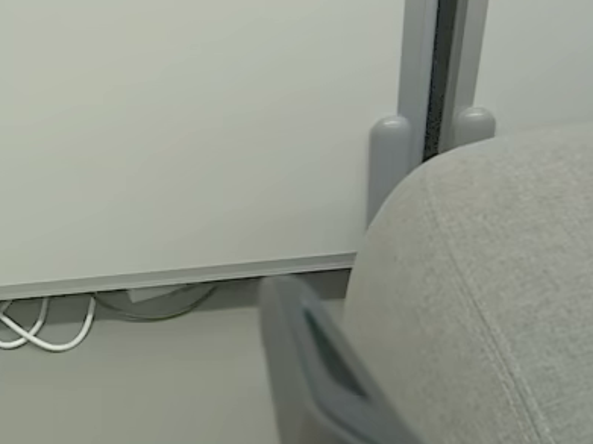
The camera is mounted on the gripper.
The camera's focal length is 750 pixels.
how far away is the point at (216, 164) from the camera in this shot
76.8 cm

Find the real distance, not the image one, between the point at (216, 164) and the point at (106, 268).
17.6 cm

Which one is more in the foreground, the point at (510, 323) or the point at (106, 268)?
the point at (510, 323)

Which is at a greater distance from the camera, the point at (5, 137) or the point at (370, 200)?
the point at (370, 200)

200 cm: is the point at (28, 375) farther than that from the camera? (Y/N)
N

